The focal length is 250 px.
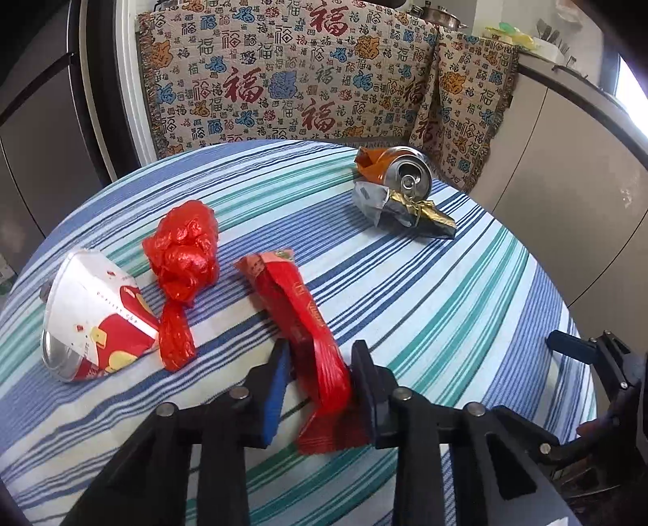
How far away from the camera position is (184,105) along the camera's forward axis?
0.512 meters

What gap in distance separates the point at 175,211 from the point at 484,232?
29.5cm

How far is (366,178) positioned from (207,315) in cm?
21.7

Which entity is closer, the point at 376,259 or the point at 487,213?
the point at 376,259

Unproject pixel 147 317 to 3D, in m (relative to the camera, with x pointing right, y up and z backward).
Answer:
(-0.102, -0.023, -0.120)

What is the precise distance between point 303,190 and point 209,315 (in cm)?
15.2

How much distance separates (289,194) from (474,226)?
0.200 metres

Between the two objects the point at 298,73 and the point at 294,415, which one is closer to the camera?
the point at 294,415

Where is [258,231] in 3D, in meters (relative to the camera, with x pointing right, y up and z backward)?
(-0.049, 0.038, -0.193)

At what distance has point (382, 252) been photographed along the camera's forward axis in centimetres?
18.9

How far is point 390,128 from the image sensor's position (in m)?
0.794

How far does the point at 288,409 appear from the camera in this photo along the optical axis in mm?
115

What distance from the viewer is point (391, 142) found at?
0.856 m

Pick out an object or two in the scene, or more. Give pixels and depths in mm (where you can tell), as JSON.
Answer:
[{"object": "crushed orange can", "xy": [400, 169], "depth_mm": 209}, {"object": "patterned cloth", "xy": [291, 77], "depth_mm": 552}, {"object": "striped round table", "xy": [465, 302], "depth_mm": 166}, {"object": "crushed paper cup", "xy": [93, 319]}, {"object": "crumpled red plastic bag", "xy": [182, 258], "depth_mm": 129}, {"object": "long red snack wrapper", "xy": [301, 323], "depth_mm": 116}]

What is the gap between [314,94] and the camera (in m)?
0.620

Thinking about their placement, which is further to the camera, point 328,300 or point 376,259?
point 376,259

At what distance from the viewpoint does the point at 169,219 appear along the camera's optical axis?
14.5 centimetres

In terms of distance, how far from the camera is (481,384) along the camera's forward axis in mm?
125
